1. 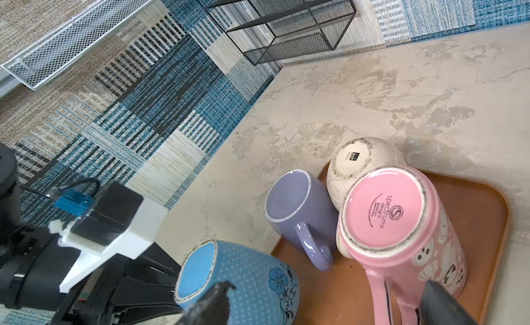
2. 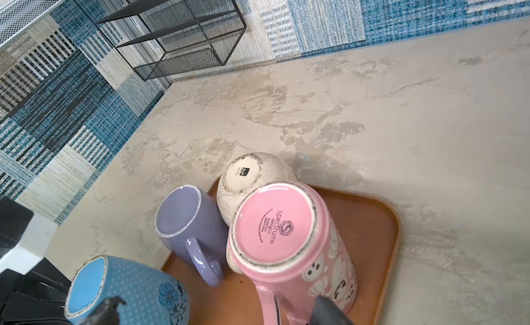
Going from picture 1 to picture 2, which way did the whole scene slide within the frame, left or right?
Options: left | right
left
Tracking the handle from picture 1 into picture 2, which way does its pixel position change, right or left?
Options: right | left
left
